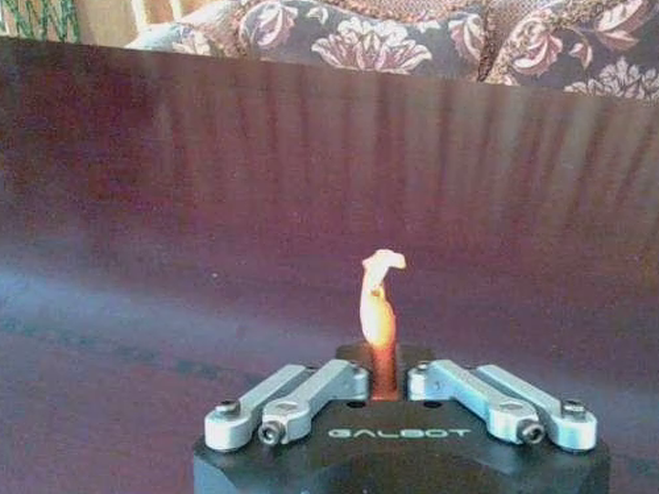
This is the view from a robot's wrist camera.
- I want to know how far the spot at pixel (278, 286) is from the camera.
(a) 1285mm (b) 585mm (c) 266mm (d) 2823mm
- (c) 266mm
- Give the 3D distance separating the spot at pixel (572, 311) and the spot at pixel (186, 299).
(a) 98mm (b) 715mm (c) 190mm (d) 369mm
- (c) 190mm
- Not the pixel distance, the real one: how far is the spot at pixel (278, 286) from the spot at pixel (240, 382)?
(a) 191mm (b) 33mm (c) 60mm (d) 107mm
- (c) 60mm
